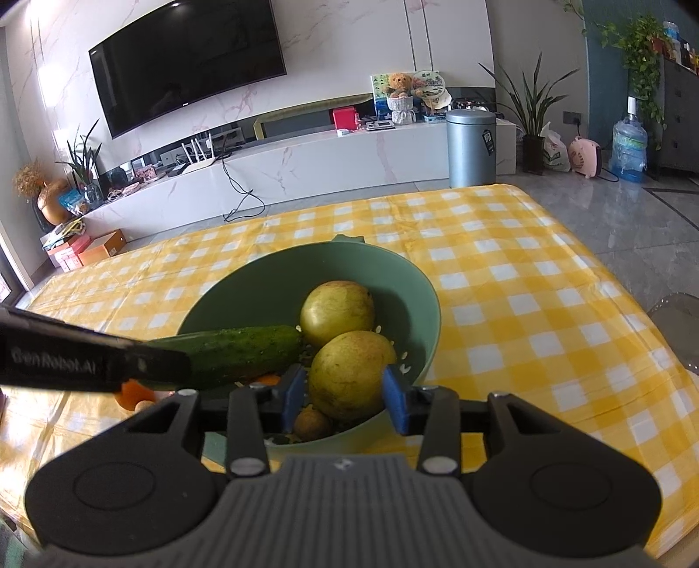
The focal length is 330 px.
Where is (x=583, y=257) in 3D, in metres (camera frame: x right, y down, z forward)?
(0.308, -0.047, 0.342)

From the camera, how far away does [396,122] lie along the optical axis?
161.8 cm

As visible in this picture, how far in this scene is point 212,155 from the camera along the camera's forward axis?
5.720 ft

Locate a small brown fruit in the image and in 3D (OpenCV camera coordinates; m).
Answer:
(311,423), at (-0.023, 0.088, 0.210)

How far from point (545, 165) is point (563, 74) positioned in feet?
2.344

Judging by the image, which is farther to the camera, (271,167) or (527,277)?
(271,167)

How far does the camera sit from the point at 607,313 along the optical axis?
26.5cm

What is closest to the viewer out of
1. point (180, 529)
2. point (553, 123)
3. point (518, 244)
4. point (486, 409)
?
point (180, 529)

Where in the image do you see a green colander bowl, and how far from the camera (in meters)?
(245, 297), 0.291 meters

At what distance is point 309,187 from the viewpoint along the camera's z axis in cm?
172.3

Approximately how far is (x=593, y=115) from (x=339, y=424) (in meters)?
2.586

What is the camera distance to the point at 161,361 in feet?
0.466

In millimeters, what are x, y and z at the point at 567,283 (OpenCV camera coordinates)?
(254, -12, 313)

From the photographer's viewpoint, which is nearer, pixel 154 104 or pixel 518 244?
pixel 518 244

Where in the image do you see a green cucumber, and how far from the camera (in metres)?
(236,354), 0.207 metres

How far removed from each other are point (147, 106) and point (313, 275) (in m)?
1.997

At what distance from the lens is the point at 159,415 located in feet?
0.240

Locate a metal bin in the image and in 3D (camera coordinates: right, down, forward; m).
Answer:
[472, 147], at (0.593, -0.687, 1.339)

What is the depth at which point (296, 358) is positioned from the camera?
0.826ft

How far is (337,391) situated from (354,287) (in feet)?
0.309

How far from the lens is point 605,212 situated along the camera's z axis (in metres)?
1.234
